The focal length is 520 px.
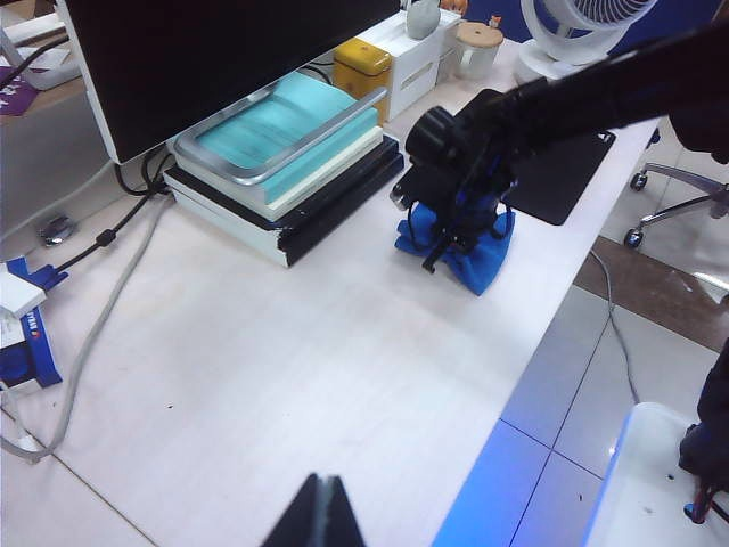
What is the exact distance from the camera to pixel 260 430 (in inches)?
21.03

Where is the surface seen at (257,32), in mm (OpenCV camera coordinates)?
(-135, -281, 602)

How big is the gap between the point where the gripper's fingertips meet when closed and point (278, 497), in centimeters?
44.0

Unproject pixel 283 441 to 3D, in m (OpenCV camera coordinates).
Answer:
(-0.093, 0.170, 0.527)

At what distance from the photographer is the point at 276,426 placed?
537 millimetres

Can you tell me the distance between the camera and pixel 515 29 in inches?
47.45

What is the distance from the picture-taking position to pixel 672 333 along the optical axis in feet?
5.321

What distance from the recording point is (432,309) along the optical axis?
659mm

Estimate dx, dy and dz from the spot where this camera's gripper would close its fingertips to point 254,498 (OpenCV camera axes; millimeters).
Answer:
(-103, 172, 394)

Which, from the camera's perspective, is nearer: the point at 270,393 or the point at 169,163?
the point at 270,393

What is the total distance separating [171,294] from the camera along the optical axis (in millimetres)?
644

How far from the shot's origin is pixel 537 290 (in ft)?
2.284

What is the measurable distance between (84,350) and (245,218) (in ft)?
0.788

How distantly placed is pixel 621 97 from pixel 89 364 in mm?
579

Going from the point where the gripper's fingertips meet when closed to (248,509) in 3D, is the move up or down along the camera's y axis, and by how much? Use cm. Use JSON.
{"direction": "down", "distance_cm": 18.0}

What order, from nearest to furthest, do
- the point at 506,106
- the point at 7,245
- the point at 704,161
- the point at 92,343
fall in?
the point at 506,106
the point at 92,343
the point at 7,245
the point at 704,161

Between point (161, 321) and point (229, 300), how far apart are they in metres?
0.082

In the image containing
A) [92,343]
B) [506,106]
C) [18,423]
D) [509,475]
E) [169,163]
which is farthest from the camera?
[509,475]

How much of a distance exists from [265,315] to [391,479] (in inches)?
9.68

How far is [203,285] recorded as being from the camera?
0.658 meters

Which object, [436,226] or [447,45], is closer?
[436,226]

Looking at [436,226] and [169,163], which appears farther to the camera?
[169,163]

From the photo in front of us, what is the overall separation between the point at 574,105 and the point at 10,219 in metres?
0.642

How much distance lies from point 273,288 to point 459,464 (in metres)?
0.309

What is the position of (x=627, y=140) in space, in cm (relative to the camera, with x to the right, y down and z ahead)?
(47.0, -25.0, 96.7)

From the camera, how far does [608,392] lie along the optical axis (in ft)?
4.776

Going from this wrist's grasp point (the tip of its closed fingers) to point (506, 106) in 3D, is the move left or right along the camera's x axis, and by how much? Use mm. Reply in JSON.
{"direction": "right", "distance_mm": 129}
